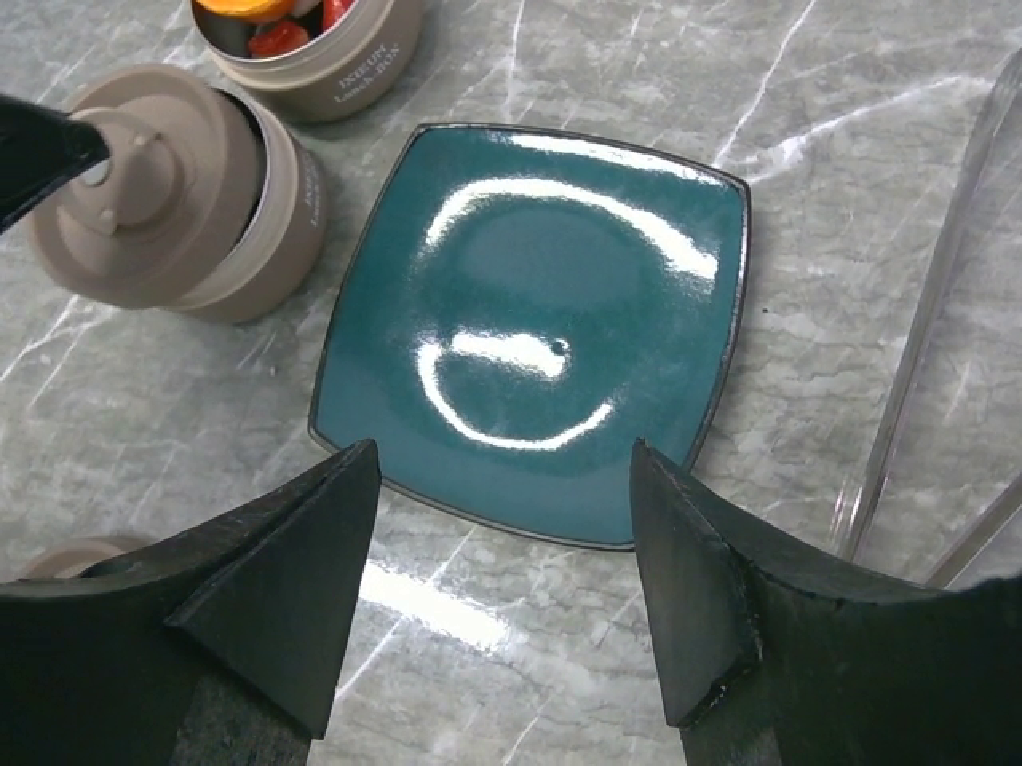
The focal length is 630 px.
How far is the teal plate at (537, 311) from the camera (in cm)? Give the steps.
Real size ≈ 18.5 cm
Opposite edges: (478, 521), (588, 138)
Size in the image = √((588 - 478)² + (521 - 138)²) = 398 px
Depth = focal length · real size / size in the image = 630 · 18.5 / 398 = 29.3 cm
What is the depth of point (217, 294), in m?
0.296
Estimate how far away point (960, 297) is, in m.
0.267
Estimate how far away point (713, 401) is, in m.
0.264
